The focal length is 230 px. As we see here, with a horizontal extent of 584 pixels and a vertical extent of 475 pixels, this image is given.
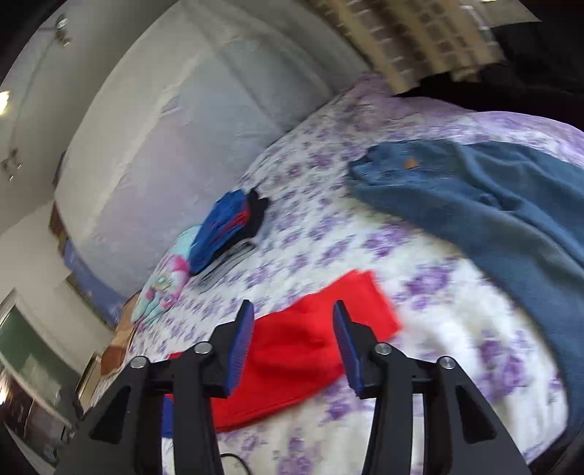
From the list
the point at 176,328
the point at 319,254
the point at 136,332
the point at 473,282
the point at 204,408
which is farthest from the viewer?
the point at 136,332

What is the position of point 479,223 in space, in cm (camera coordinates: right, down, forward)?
(14.5, -2.0, 13.1)

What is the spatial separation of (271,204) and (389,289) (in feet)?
1.95

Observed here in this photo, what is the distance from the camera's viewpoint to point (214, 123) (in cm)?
75.5

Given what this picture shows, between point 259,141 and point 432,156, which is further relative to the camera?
point 259,141

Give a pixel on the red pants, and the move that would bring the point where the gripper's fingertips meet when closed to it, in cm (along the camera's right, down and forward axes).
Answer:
(303, 351), offset (0.7, 4.9, 4.7)

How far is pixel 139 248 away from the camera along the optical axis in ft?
3.47

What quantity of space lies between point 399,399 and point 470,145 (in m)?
0.30

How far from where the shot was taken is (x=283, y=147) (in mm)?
758

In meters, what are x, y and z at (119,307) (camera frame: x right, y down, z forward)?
(-1.383, 0.460, 1.348)

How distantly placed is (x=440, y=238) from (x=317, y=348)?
151 mm

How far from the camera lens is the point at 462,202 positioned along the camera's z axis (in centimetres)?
14.8

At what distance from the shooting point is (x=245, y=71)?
641mm

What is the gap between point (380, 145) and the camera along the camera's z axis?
0.36 metres

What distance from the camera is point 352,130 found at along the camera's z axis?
61.8 centimetres

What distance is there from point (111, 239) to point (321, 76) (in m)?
1.36

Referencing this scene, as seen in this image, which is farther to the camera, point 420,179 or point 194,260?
point 194,260

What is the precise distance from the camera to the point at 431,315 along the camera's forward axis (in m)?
0.14
